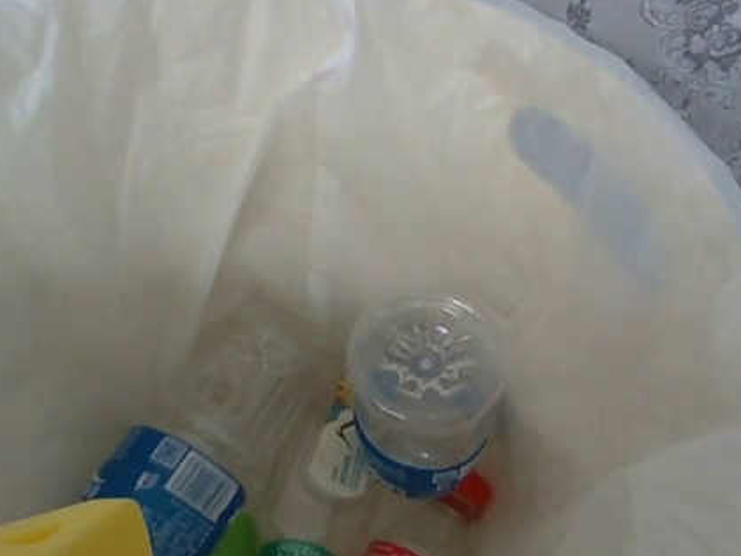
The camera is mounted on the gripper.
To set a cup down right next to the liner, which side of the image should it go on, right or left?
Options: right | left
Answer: left
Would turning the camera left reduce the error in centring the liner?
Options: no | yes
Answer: yes
